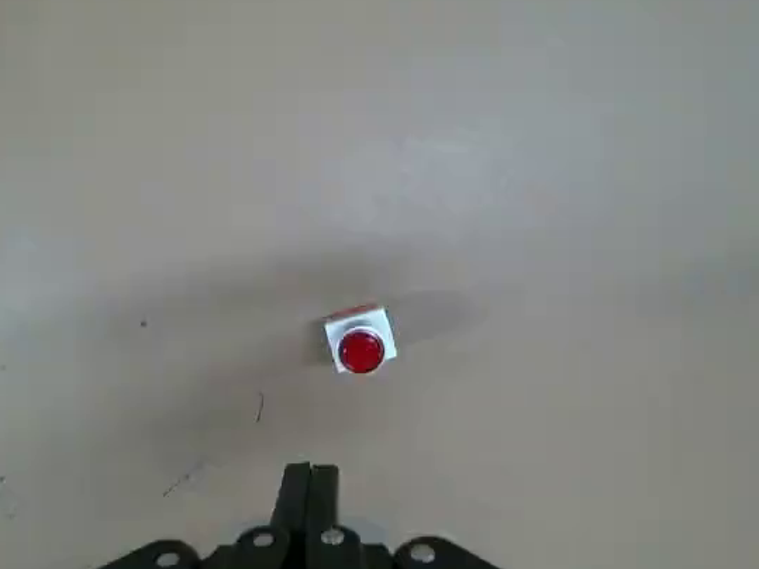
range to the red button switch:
29 centimetres
